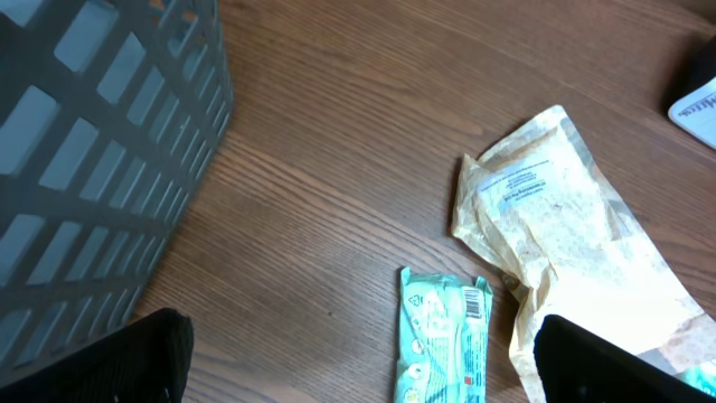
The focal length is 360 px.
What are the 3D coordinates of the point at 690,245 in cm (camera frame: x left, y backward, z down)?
(-32.7, -35.5, 4.2)

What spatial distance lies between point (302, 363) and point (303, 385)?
0.057 feet

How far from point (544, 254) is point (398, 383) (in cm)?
15.1

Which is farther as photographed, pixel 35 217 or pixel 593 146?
pixel 593 146

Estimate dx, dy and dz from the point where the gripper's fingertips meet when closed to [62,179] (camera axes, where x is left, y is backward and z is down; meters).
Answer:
(0.107, -0.036, -0.042)

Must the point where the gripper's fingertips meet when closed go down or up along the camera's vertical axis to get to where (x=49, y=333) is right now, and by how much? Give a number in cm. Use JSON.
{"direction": "down", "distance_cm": 2.7}

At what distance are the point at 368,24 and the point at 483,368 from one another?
333 millimetres

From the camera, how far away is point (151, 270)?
280mm

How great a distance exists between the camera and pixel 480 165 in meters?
0.327

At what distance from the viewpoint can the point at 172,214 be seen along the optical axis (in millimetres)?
271

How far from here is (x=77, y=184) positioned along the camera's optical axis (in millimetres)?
141

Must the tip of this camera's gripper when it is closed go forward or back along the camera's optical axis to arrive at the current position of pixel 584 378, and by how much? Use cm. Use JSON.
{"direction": "back", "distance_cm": 1.9}

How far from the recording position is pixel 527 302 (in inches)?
11.27

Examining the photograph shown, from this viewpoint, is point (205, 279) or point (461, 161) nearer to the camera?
point (205, 279)

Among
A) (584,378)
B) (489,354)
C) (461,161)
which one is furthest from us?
(461,161)

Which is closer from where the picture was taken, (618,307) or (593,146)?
(618,307)

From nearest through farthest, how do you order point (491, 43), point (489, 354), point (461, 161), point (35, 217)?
point (35, 217) → point (489, 354) → point (461, 161) → point (491, 43)

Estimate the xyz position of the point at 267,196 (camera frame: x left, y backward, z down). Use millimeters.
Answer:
(81, -320, -5)

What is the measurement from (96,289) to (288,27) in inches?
11.02

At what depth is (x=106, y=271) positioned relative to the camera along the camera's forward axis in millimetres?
199

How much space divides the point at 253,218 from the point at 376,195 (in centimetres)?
11.0

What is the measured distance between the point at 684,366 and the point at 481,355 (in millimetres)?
144

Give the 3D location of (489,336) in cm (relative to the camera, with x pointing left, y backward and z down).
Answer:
(-11.4, -31.7, 11.7)

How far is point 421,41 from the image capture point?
36.7cm

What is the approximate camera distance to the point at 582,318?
27.6 centimetres

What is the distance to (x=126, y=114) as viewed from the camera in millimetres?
154

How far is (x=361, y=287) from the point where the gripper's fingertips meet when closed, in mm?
222
